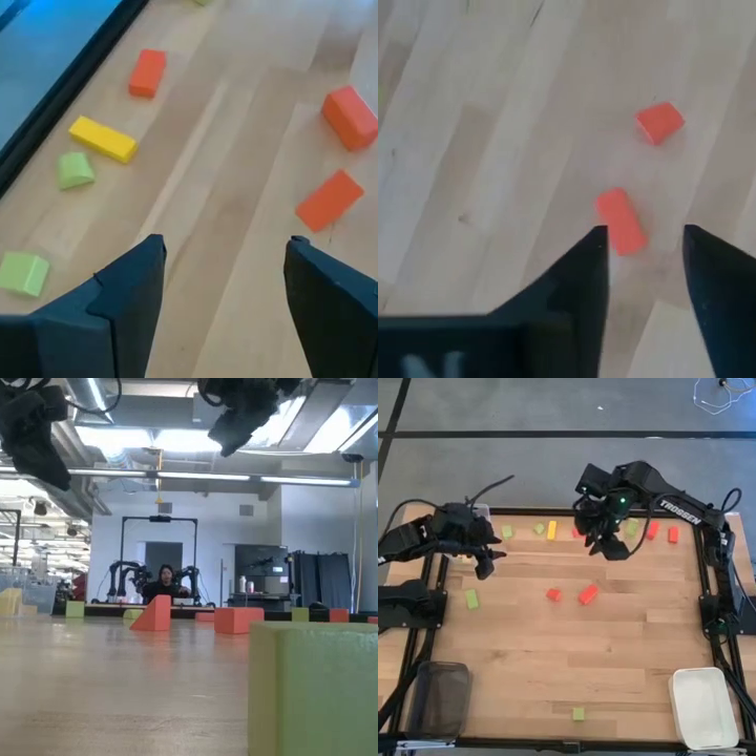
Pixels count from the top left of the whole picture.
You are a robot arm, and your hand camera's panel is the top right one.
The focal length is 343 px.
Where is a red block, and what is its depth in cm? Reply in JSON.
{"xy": [622, 223], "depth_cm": 33.2}
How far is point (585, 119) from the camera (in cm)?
37.7
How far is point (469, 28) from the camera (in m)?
0.409
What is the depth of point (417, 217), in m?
0.396
